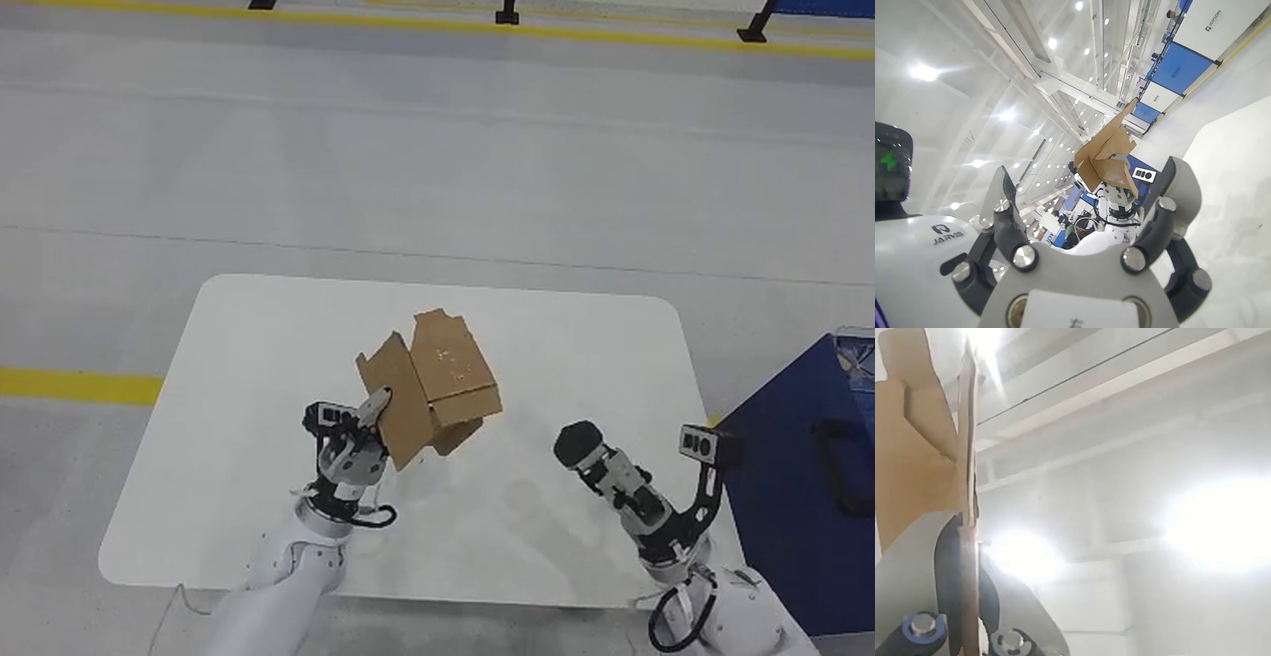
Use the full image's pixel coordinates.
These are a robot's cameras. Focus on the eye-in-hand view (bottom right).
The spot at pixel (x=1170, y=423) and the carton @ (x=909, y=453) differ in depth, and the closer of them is the carton @ (x=909, y=453).
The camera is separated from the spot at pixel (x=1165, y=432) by 17.9 ft.
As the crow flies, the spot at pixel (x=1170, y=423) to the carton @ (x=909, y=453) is 18.0 ft.
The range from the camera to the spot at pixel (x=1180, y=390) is 17.6 ft.
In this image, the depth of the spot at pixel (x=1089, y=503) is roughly 20.2 ft.
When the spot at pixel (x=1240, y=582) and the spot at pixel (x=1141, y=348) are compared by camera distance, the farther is the spot at pixel (x=1141, y=348).
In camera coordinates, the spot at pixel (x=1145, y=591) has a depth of 17.7 ft.
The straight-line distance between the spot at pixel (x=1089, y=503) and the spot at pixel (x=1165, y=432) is 4.9 ft.
